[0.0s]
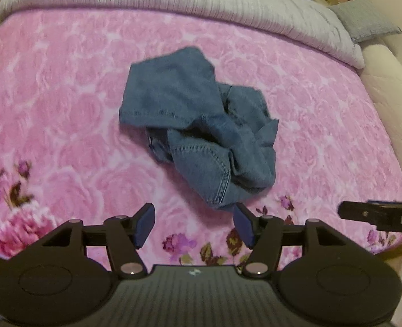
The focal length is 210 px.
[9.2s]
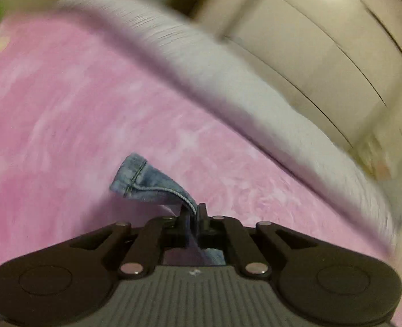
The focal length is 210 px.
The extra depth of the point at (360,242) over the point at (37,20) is 25.1 cm.
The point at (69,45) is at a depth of 44.0 cm.
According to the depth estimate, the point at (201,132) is 50.7 cm from the camera.
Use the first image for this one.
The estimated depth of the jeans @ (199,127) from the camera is 40.6 cm.
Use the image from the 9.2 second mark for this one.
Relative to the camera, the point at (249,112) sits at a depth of 61.3 cm.
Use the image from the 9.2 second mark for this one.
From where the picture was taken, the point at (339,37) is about 140.6 cm away.
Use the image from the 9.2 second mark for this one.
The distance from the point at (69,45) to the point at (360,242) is 122.9 cm.
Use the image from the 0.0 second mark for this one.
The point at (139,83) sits 49.3 cm from the camera.
